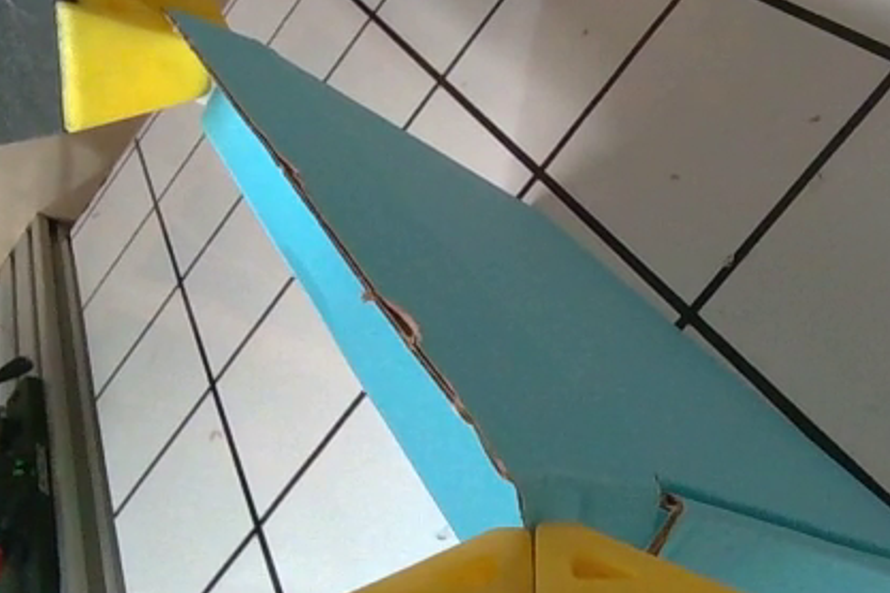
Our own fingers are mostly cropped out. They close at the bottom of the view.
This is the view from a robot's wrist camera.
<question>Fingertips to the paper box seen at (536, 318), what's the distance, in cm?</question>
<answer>7.9</answer>
